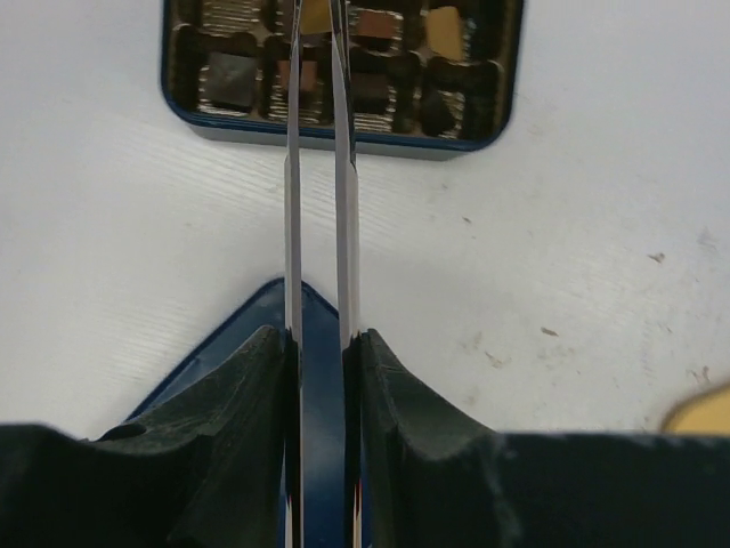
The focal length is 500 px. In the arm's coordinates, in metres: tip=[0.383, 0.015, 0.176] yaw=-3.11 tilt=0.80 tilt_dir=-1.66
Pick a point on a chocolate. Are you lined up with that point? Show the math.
Chocolate: pixel (230, 73)
Spot straight below the gripper: (299, 283)
Offset right in the picture ≈ -0.039 m
Offset up in the picture ≈ 0.119 m
Picture right, in the arm's axes = (cos(yaw), sin(yaw)) = (cos(-3.11), sin(-3.11)) = (-1.000, -0.032)
Picture up, in the arm's axes = (-sin(yaw), cos(yaw)) = (0.032, -1.000)
Move = offset right × picture right + offset up × picture up = -0.039 × (-1.000, -0.032) + 0.119 × (0.032, -1.000) = (0.043, -0.118) m
Target = tip + move = (0.383, 0.015) + (0.043, -0.118) = (0.426, -0.103) m
Distance to move = √(0.043² + (-0.118)²) = 0.126 m
Lined up (within 0.02 m)? 0.126 ≥ 0.02, so no
